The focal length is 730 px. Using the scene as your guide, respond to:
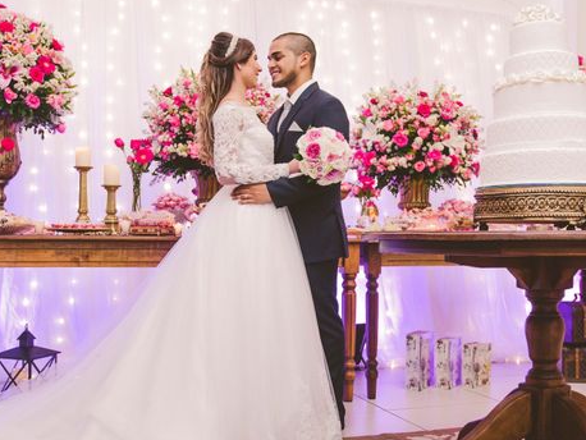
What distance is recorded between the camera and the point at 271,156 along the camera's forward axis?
3.38 m

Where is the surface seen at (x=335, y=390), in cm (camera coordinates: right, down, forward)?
(20, 81, 348)

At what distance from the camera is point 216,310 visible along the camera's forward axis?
9.61ft

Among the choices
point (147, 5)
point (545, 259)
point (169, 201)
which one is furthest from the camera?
point (147, 5)

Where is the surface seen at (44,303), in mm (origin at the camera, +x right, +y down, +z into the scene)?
(-1664, 560, 4824)

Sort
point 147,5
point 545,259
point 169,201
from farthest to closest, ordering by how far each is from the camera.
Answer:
point 147,5, point 169,201, point 545,259

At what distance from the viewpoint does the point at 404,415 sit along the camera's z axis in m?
3.91

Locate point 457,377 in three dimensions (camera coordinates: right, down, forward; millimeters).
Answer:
(1061, 1022, 4773)

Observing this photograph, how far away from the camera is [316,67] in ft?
18.2

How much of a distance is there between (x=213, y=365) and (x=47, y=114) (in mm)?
1969

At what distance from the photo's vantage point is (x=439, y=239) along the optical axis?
2.45m

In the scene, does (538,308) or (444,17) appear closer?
(538,308)

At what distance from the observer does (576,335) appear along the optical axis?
4.84m

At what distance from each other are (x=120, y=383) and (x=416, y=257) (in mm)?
2267

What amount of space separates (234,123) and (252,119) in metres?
0.09

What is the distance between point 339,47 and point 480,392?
2.75 metres

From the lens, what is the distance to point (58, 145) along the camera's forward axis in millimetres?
4903

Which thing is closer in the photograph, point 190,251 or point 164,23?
point 190,251

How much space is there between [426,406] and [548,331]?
1.46 meters

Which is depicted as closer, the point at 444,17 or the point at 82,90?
the point at 82,90

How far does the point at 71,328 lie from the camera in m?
4.85

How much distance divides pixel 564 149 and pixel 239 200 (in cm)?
134

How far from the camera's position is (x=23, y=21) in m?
3.96
